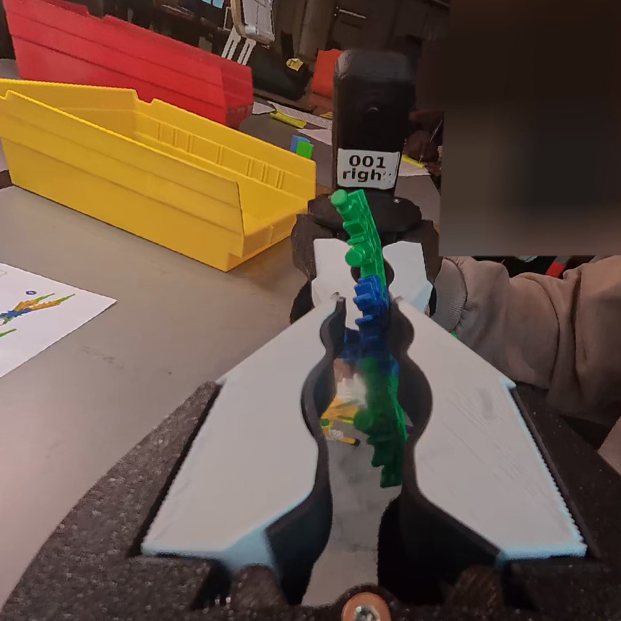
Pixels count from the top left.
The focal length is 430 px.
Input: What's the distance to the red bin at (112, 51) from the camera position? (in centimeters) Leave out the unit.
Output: 66.7
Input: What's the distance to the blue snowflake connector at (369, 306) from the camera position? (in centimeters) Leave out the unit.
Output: 14.0
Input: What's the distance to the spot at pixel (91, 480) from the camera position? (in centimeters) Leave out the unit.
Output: 24.6
